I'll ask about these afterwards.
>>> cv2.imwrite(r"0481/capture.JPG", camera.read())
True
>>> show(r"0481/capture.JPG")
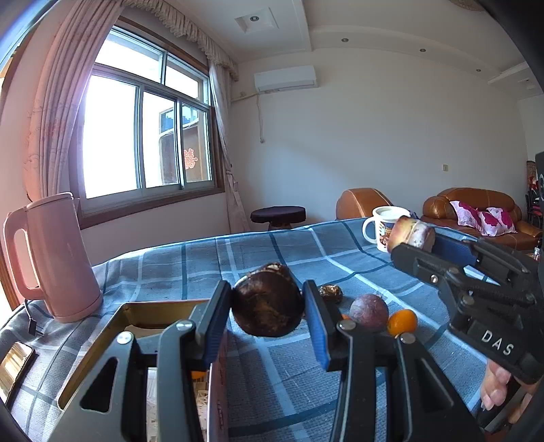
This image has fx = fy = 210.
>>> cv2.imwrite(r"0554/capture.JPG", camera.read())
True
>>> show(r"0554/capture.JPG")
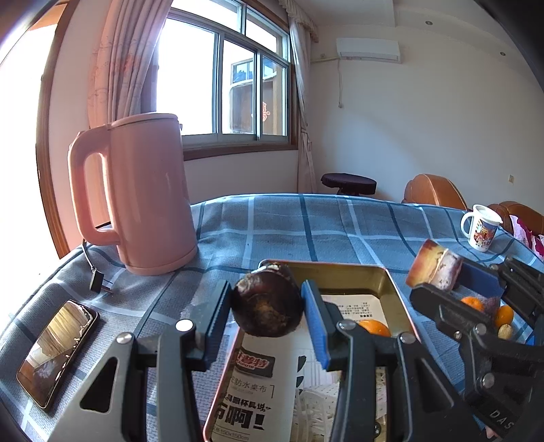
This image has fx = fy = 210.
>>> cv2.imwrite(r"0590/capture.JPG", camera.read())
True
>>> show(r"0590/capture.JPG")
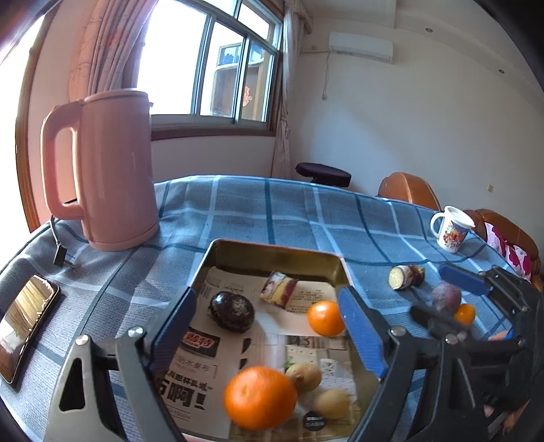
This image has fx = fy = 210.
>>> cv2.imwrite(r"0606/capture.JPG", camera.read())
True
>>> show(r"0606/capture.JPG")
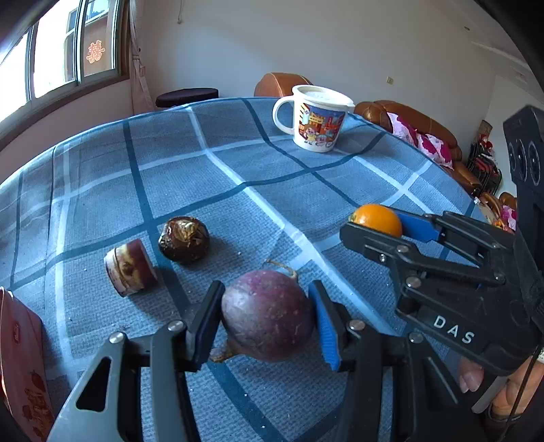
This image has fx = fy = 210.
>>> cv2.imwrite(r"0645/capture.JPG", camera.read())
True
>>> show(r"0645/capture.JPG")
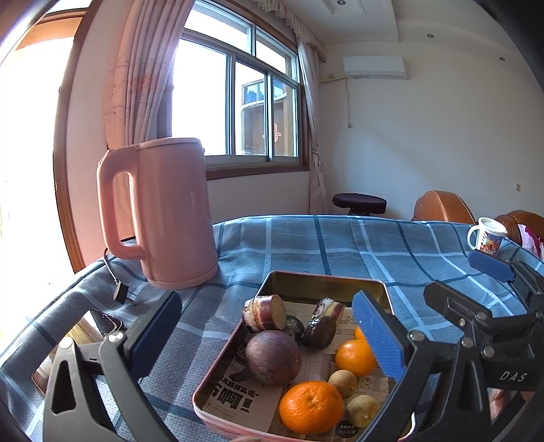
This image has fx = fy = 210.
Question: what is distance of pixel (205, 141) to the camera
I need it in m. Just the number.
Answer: 1.256

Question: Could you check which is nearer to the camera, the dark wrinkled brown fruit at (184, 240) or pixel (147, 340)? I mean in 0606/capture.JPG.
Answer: pixel (147, 340)

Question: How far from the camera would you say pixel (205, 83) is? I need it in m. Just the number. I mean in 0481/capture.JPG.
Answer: 2.037

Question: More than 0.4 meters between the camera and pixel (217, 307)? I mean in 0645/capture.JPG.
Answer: No

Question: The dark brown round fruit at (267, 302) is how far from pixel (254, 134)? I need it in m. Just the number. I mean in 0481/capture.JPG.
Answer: 2.722

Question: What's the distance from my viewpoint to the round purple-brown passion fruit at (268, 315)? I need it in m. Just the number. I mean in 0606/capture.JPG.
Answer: 0.084

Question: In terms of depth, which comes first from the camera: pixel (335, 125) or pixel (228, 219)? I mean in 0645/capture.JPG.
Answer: pixel (228, 219)

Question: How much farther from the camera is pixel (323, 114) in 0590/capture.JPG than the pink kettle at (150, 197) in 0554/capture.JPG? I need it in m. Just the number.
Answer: 1.918

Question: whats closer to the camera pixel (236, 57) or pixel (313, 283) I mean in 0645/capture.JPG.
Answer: pixel (313, 283)

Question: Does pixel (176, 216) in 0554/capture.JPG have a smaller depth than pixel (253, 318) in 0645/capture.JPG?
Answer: No

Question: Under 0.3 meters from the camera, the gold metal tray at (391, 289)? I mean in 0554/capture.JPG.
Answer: Yes

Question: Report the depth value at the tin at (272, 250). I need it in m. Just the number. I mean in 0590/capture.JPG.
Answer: 0.234

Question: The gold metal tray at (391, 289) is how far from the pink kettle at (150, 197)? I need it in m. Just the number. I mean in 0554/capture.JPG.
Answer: 0.319

